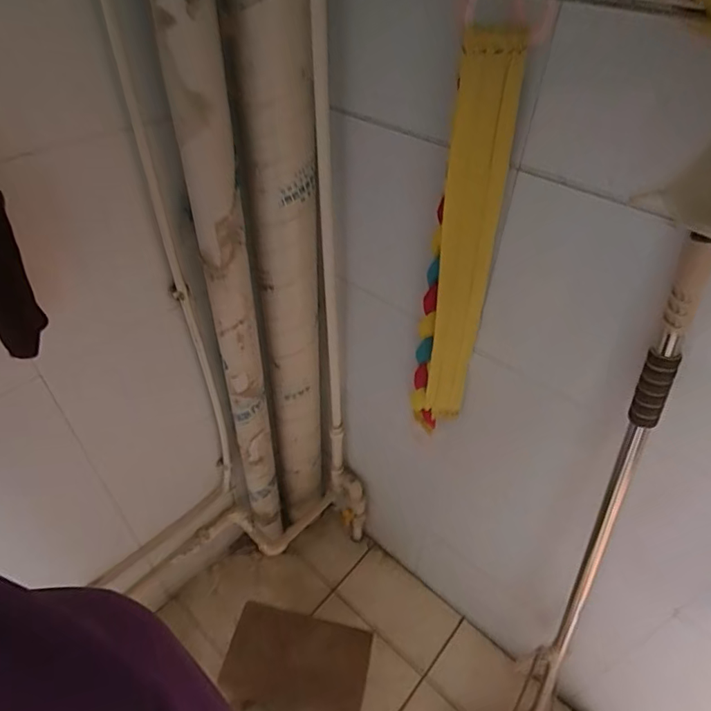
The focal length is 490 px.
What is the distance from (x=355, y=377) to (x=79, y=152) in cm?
65.9

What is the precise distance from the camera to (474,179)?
62.4 cm

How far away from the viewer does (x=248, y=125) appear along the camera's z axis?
0.703m

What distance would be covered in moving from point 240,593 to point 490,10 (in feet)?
4.643

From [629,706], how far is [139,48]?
5.201 feet

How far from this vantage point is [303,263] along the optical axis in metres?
0.886

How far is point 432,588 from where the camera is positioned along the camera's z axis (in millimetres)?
1339

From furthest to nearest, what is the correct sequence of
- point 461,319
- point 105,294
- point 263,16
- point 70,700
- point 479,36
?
point 105,294
point 461,319
point 263,16
point 479,36
point 70,700

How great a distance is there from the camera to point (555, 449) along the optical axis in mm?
874

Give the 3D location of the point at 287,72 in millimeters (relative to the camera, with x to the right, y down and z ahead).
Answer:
(-95, -393, 687)

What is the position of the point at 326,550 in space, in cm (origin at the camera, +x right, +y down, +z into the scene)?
(-8.4, 57.0, 144.8)

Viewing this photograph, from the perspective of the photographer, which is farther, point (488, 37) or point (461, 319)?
point (461, 319)

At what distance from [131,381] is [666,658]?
1.344m

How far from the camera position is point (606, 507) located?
27.83 inches

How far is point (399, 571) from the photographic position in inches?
54.56

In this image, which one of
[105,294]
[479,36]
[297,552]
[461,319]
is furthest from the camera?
[297,552]

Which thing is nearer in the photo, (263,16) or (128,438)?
(263,16)

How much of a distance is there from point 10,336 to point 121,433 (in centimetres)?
53.0

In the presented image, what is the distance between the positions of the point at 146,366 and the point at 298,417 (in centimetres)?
34.9

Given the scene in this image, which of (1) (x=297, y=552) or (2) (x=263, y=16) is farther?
(1) (x=297, y=552)

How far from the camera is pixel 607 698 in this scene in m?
1.157

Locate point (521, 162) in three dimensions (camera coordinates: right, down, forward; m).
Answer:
(0.206, -0.238, 0.612)

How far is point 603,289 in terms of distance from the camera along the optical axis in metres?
0.745
